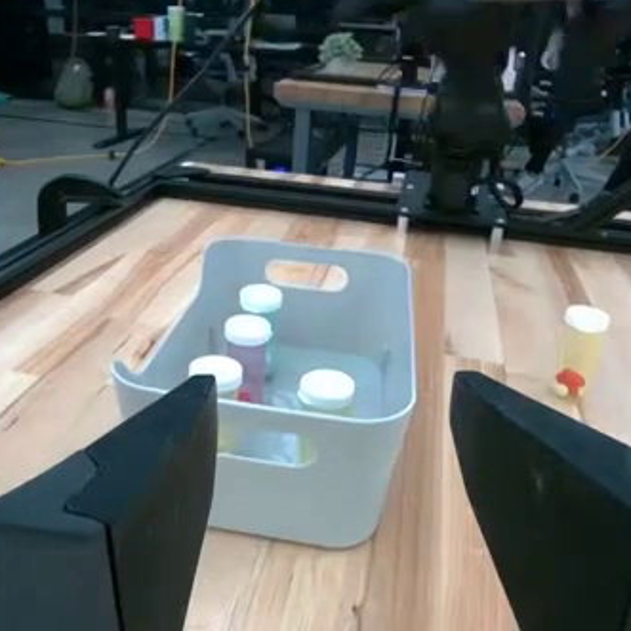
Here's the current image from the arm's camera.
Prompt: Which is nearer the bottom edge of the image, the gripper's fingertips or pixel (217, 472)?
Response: Pixel (217, 472)

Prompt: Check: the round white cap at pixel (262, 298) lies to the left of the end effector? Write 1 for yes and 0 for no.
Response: 1

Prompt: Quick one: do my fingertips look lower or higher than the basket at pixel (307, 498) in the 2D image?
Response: Higher

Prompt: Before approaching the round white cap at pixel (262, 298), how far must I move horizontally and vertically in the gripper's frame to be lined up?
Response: Left: 0.028 meters and down: 0.096 meters

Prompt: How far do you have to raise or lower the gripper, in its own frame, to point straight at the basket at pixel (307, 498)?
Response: Down: 0.132 meters

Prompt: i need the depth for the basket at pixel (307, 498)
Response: 0.287 meters

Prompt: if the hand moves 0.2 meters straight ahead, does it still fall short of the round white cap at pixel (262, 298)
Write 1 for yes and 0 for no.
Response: 1

